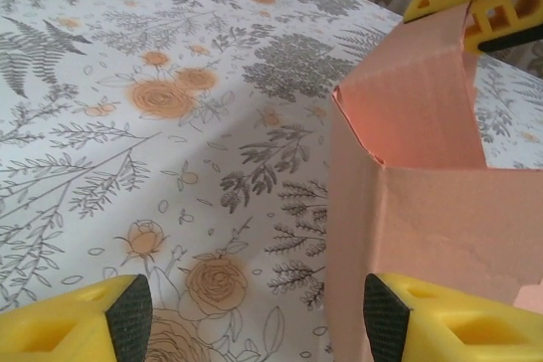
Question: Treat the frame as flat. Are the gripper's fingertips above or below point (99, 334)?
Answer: above

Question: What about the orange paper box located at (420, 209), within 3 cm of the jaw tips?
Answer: no

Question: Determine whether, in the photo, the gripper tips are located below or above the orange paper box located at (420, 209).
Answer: below

